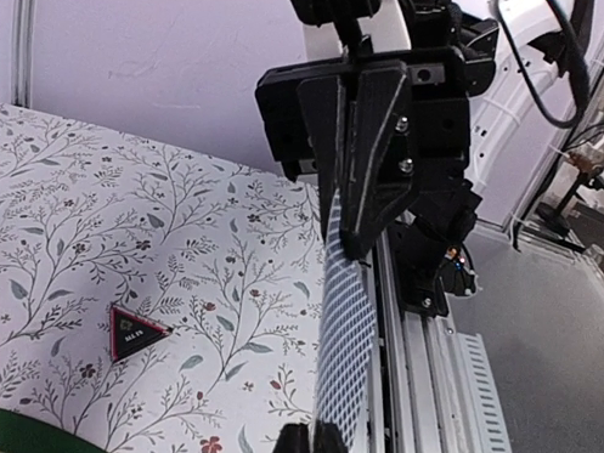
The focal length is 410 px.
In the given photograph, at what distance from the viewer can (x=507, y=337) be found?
0.501m

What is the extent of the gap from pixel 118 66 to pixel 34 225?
37.9 cm

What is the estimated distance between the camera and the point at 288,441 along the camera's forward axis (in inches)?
3.15

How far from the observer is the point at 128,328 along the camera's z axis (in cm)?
35.5

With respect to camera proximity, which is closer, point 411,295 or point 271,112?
point 271,112

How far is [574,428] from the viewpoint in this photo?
1.271 feet

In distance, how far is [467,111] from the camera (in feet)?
0.596

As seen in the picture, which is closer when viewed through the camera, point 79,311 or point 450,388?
point 79,311

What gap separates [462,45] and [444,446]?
0.348 meters

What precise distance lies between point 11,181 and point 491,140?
61.8 centimetres

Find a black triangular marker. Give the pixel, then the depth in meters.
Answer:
(137, 333), 0.354 meters

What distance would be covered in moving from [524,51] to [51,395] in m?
0.594

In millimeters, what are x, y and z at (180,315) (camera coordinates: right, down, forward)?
(-120, 87, 391)

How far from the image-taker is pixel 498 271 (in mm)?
635

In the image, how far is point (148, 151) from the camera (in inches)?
25.06

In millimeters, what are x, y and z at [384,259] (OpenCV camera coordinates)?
(115, 46, 568)

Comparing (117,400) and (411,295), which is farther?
(411,295)

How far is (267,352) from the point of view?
38.5 cm
